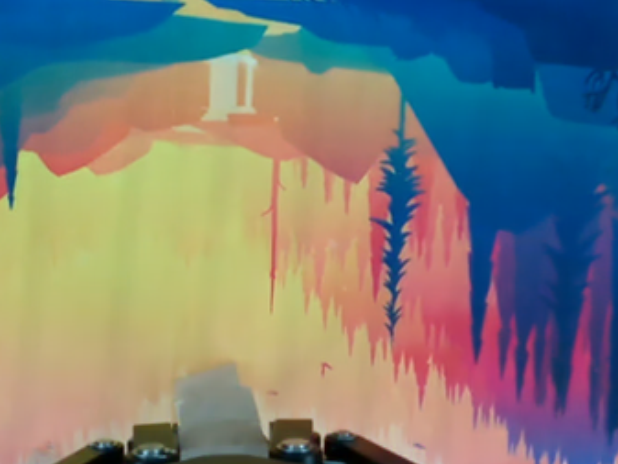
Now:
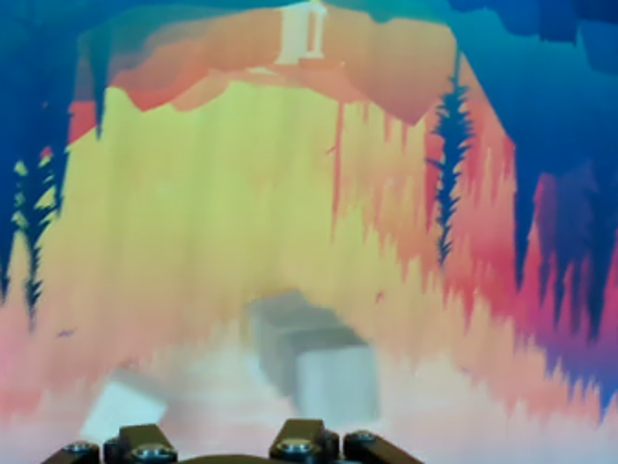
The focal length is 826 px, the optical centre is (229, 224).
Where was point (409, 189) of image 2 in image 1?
[354, 252]
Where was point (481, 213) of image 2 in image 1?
[433, 276]
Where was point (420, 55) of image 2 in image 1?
[361, 107]
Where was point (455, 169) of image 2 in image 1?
[404, 229]
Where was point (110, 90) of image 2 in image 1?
[22, 155]
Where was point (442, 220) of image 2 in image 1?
[391, 285]
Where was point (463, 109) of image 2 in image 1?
[410, 163]
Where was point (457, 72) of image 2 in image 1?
[402, 124]
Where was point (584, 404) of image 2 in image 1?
out of view
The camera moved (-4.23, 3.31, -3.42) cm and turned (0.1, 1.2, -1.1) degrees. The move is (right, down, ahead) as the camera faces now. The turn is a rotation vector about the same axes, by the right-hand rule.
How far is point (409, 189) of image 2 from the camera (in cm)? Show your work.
Match in image 1: (354, 252)
Lens distortion: small
Corrected for the turn = (354, 252) rotated by (-0.1, -1.2, 1.1) degrees = (336, 256)
Parallax in x = 336 - 409 = -73 px
Pixels from centre = 336 - 229 = 107 px
Depth = (focal length × move right - pixels from centre × move ahead) / parallax = (826 × (-4.23) - 107 × (-3.42)) / (-73) = (-3493.98 - (-365.94)) / (-73) = -3128.04 / (-73) = 42.8 cm
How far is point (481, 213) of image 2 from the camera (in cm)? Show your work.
Match in image 1: (433, 276)
Lens distortion: small
Corrected for the turn = (433, 276) rotated by (-0.1, -1.2, 1.1) degrees = (414, 281)
Parallax in y = 281 - 213 = 68 px
Pixels from centre = 281 - 224 = 57 px
Depth = (focal length × move down - pixels from centre × move ahead) / parallax = (826 × 3.31 - 57 × (-3.42)) / 68 = (2734.06 - (-194.94)) / 68 = 2929 / 68 = 43.1 cm
